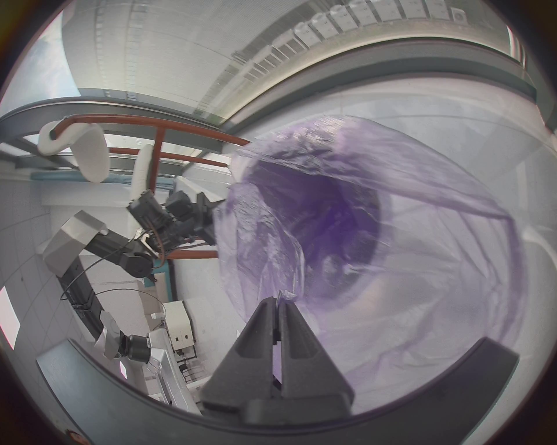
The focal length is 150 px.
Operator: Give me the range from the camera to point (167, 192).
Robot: 252.0 cm
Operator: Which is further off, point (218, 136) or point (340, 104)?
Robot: point (218, 136)
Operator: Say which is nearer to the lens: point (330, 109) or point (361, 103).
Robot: point (361, 103)
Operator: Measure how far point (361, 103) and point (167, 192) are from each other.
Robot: 324.7 cm
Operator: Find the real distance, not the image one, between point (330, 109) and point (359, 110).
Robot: 8.8 cm
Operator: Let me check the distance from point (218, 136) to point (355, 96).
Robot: 43.0 cm
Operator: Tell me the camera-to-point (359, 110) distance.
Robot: 30.2 cm
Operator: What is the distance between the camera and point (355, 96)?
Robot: 30.1 cm
